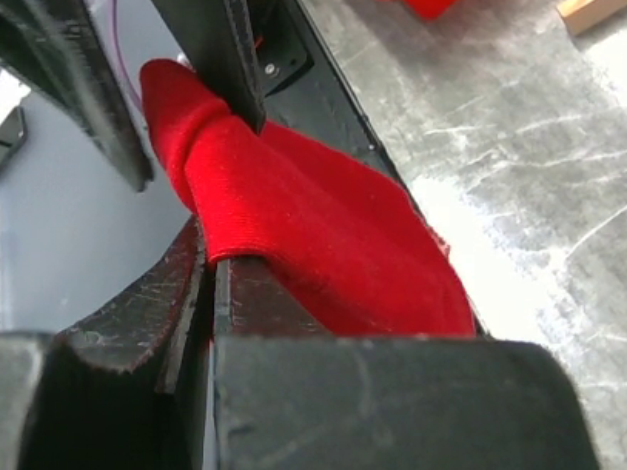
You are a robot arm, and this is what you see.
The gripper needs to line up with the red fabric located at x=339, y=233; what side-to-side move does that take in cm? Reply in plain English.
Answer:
For the red fabric: 2.7 centimetres right.
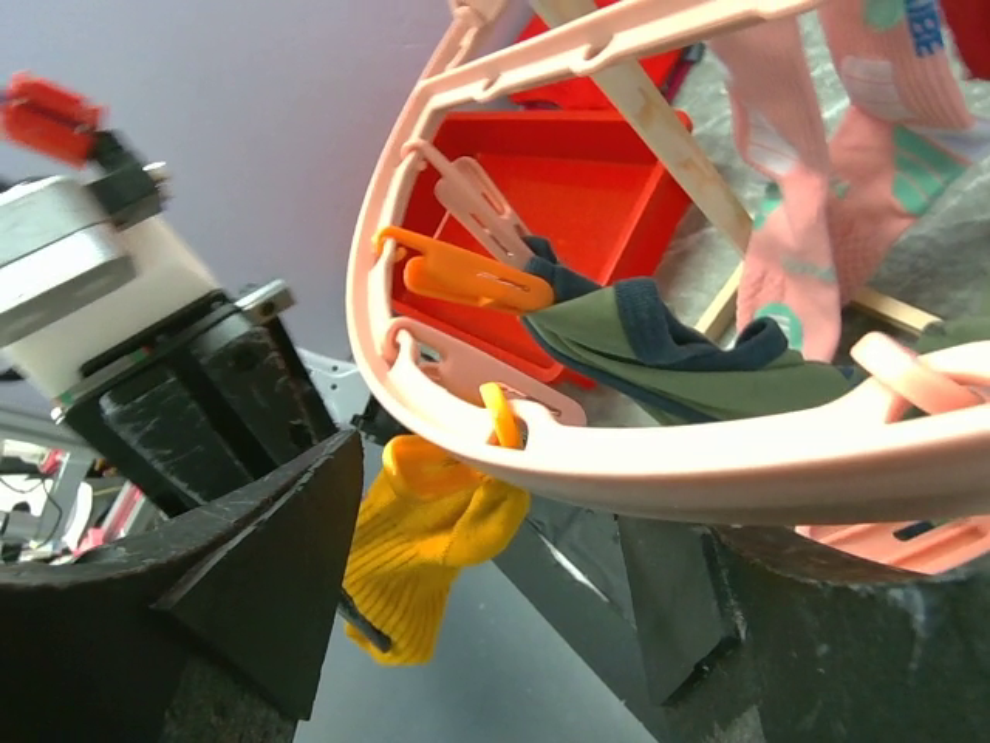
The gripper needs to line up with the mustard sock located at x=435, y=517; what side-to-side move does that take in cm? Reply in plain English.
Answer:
For the mustard sock located at x=435, y=517: 1.7 centimetres left.
